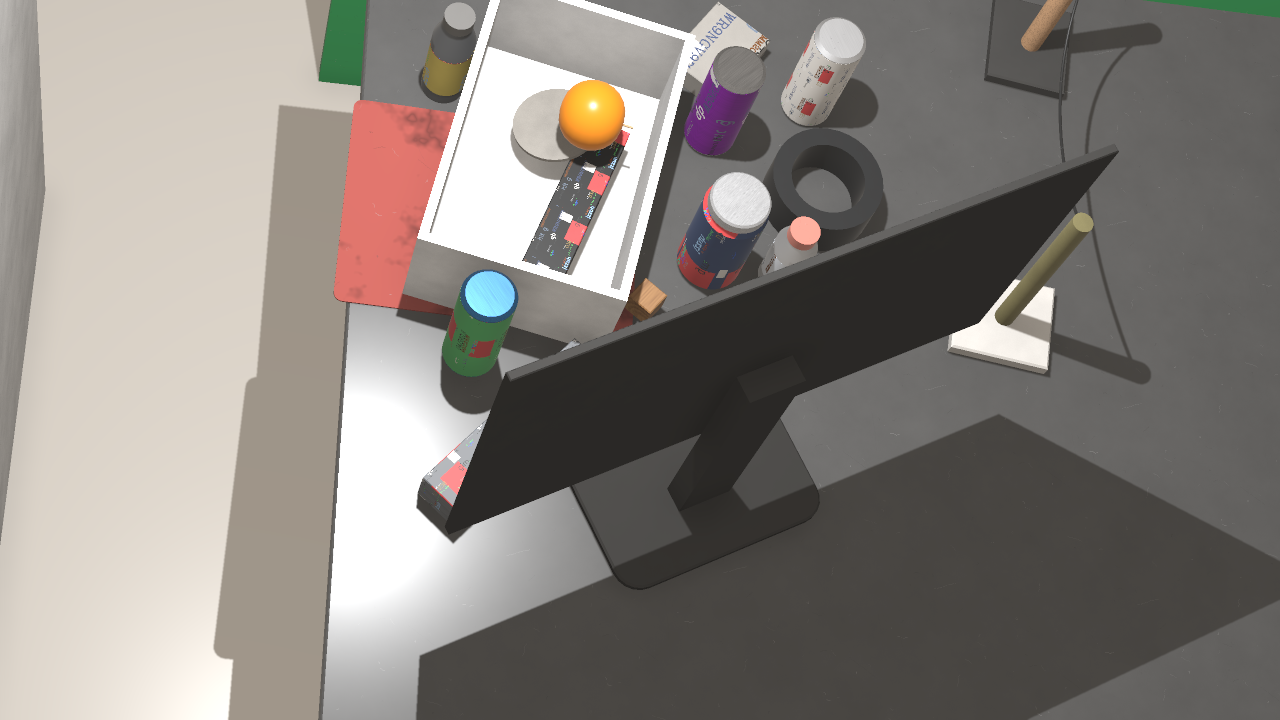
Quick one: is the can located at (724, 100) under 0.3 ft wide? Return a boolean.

True

